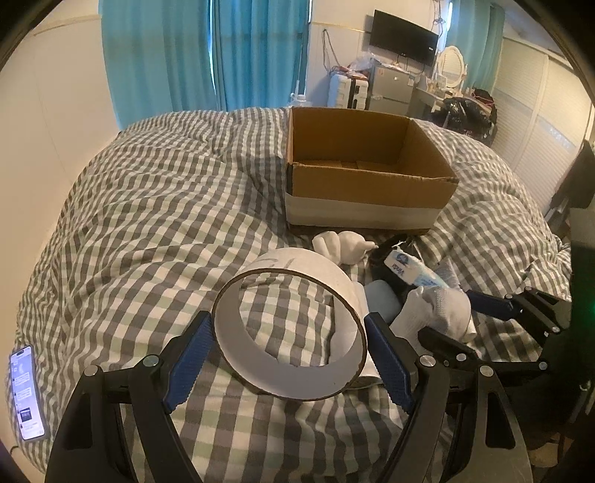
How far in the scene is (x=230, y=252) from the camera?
20.9 cm

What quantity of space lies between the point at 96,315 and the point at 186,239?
0.362ft

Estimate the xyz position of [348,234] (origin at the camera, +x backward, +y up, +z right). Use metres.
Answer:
(-0.248, 0.022, 0.066)

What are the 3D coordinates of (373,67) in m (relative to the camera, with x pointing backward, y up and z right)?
(-1.376, 1.608, 0.728)

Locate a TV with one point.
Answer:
(405, 37)

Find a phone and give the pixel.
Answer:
[25, 394]

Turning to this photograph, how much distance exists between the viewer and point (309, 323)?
0.596ft

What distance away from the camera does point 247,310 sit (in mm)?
168

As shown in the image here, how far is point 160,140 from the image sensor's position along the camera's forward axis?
0.358 m

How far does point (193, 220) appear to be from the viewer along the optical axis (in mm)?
215

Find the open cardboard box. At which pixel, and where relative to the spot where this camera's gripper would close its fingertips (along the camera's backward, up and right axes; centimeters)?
(364, 175), offset (-8.7, 11.6, 7.9)

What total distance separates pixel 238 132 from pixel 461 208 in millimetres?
451

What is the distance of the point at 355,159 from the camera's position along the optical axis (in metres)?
0.396

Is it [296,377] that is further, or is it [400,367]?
[296,377]

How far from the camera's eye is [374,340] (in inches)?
3.72

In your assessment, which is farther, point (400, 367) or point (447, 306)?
point (447, 306)

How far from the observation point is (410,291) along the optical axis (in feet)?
0.592

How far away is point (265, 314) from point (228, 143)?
39.1cm

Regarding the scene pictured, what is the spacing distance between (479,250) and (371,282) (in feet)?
0.521

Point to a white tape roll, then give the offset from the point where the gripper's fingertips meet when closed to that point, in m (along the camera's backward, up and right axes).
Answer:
[293,297], offset (-0.062, -0.002, 0.004)

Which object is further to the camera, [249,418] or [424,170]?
[424,170]

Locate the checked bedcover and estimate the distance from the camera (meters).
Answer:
(156, 208), 0.215 meters
